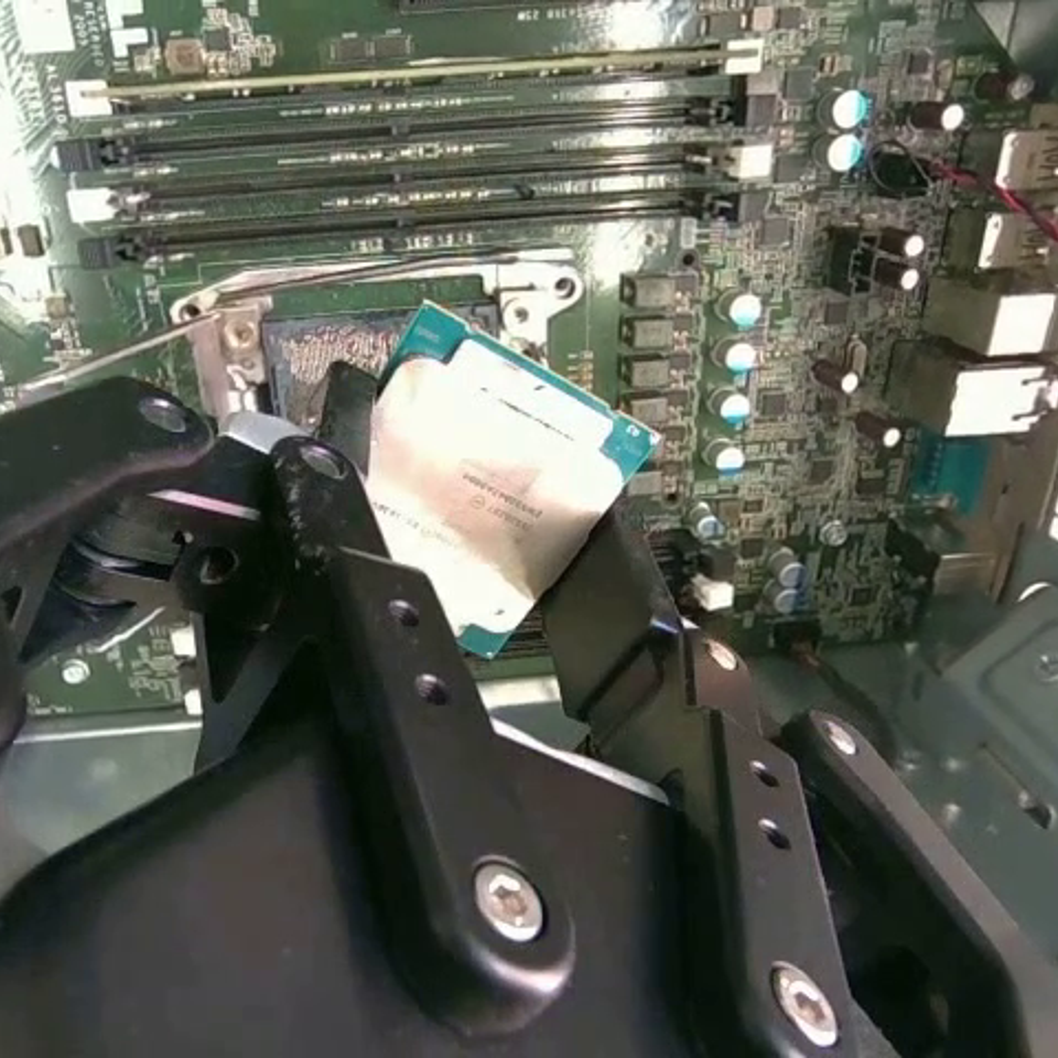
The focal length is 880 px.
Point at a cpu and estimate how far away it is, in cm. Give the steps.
Position in the image: (497, 497)
Endpoints: (376, 400), (575, 553)
Apparent size = √((575 − 376)² + (553 − 400)²) = 251 px
Actual size ≈ 4.3 cm
Depth = focal length × actual size / apparent size = 880 × 4.3 / 251 = 15.1 cm
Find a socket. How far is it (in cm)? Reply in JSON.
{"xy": [298, 364], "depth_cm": 22.3}
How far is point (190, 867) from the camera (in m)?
0.065
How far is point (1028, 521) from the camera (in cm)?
22.5
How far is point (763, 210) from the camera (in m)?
0.201
